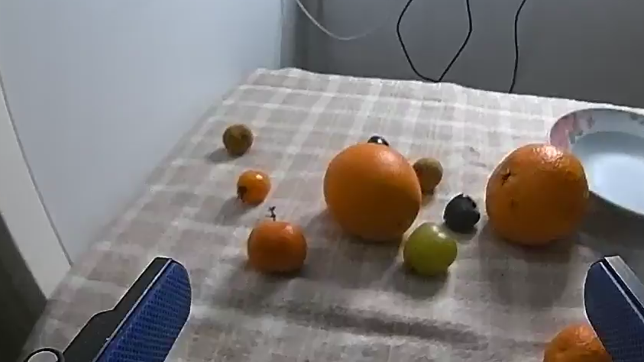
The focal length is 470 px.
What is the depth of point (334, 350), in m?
0.234
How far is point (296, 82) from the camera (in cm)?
54.1
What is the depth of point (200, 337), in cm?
23.3
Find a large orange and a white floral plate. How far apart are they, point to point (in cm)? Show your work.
Large orange: at (535, 190), depth ≈ 29.5 cm
White floral plate: at (642, 163), depth ≈ 40.3 cm
Gap across the image ≈ 14.6 cm
Depth gap = 40.3 - 29.5 = 10.8 cm
Total distance = √(gap across the image² + depth gap²) = √(14.6² + 10.8²) = 18.2 cm
